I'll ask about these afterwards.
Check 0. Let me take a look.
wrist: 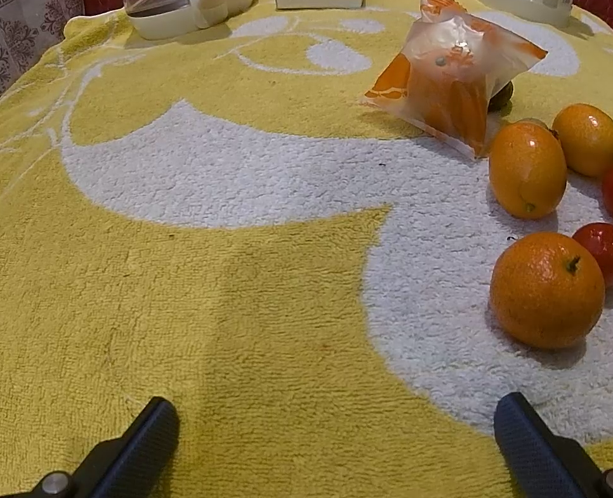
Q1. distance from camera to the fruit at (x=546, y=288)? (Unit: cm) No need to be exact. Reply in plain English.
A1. Estimated at 10 cm.

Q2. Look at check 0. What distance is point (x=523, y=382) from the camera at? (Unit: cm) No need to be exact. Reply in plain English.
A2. Somewhere near 11 cm.

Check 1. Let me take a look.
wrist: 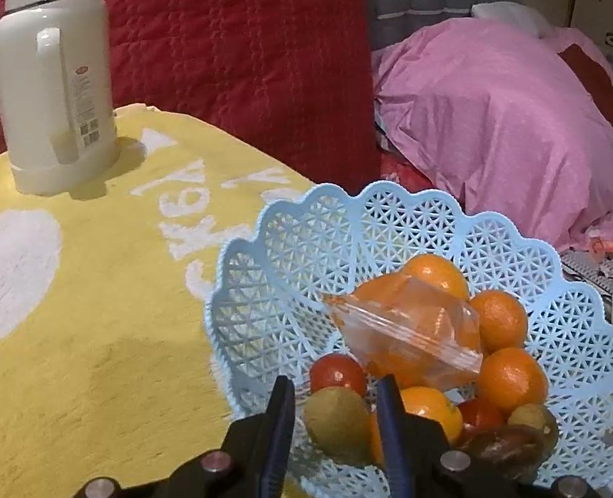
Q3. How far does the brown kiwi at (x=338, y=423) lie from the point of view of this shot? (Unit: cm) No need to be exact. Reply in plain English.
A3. Somewhere near 13 cm.

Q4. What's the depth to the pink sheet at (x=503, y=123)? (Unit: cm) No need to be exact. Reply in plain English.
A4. It's roughly 89 cm from the lens.

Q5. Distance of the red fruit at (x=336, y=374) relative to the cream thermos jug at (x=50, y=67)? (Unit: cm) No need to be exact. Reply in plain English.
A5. I'd say 30 cm.

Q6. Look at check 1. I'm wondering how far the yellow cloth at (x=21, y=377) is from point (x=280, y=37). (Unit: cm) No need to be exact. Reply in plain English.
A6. Close to 97 cm.

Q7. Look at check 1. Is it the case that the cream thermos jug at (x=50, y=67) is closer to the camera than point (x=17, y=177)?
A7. Yep

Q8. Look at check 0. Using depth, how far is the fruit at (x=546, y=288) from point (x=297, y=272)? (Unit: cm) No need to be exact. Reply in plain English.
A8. It's about 9 cm.

